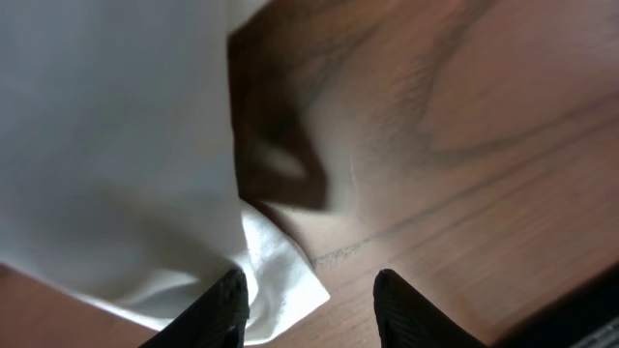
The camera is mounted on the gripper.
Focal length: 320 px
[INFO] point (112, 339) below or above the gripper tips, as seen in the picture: Below
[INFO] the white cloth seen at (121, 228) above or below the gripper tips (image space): Above
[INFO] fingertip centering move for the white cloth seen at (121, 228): Left 5.5 cm and up 1.8 cm
